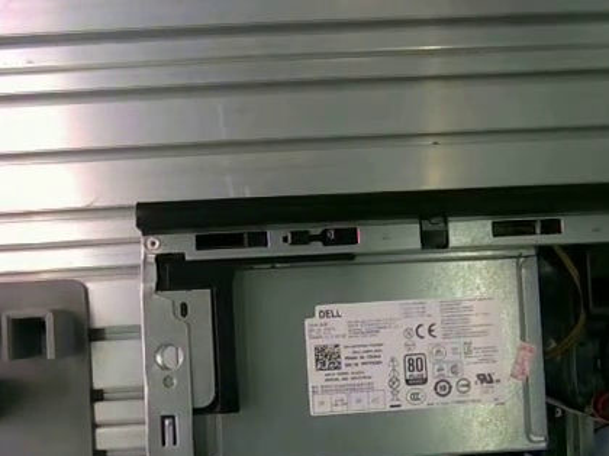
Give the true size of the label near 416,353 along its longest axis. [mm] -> about 76 millimeters
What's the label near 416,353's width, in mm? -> about 41 millimeters
